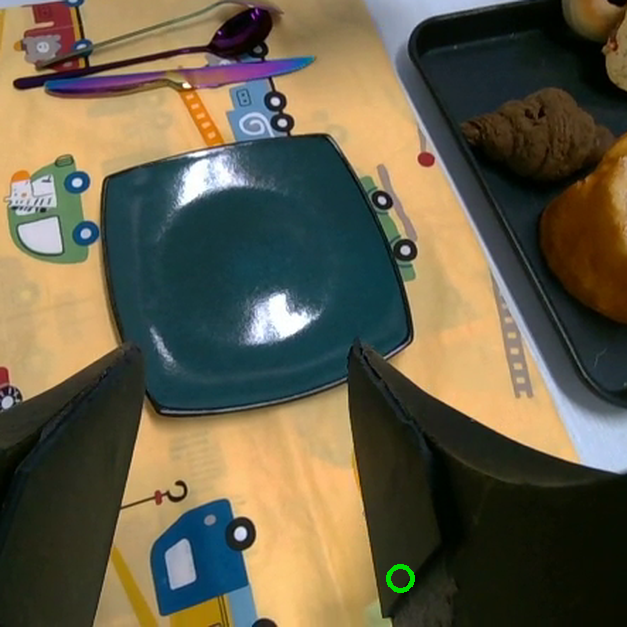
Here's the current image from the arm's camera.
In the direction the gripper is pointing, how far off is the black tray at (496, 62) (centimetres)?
37.8 centimetres forward.
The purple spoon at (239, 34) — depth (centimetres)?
Somewhere near 44.5 centimetres.
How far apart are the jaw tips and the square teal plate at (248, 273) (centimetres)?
Approximately 21.5 centimetres.
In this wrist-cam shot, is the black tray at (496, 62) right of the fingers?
Yep.
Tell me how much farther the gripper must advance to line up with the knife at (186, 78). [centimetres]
33.1 centimetres or so.
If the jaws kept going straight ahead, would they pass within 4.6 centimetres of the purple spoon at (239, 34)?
Nope.
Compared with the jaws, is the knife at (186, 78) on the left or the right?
For the knife at (186, 78), it's left.
